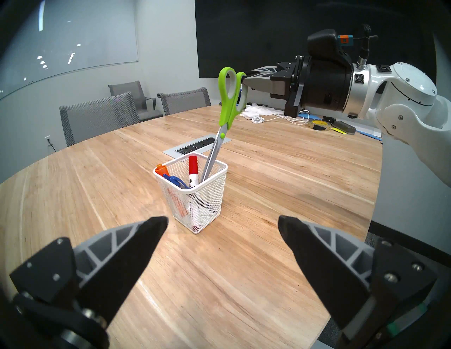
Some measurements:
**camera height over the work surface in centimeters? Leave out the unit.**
25.1

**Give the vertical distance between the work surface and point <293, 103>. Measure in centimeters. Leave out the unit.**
21.3

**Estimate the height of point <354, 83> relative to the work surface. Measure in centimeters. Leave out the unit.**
24.6

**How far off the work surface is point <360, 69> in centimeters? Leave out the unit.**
26.5

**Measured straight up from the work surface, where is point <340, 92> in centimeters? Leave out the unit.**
23.1

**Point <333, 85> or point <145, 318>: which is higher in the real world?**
point <333, 85>

